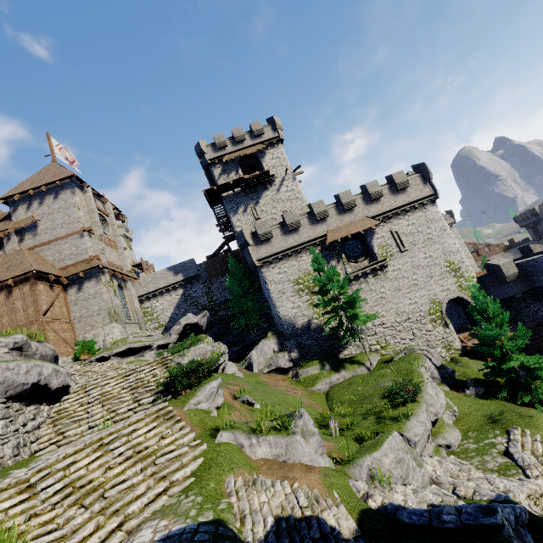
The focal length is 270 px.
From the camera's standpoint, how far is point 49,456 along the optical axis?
8.82 m

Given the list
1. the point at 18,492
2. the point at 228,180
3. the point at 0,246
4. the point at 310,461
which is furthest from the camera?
the point at 228,180

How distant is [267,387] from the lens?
757 inches

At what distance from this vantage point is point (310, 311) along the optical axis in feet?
84.6

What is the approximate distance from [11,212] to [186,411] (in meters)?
26.7

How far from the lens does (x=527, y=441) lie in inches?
493

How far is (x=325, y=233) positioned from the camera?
26.9 metres

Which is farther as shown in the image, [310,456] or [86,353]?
[86,353]

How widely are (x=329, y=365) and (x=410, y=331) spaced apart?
29.4ft

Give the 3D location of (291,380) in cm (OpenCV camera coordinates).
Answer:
(162, 887, 2208)

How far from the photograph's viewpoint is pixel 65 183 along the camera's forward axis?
24922mm

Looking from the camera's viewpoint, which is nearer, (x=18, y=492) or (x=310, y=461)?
(x=18, y=492)

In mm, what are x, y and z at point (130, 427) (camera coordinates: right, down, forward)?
(-4658, 5134, 8953)

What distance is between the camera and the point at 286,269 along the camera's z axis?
2664 centimetres

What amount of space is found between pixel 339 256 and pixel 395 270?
18.4ft

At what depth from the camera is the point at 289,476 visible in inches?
309

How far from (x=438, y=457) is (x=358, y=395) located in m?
4.95

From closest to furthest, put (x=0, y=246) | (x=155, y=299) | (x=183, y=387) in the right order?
(x=183, y=387), (x=0, y=246), (x=155, y=299)

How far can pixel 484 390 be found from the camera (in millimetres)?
17812

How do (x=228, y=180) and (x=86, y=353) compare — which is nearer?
(x=86, y=353)

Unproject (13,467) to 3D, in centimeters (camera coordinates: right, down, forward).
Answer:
(-818, 620, 860)

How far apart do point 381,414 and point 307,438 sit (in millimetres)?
6601

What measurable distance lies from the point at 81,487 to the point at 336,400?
1433 centimetres
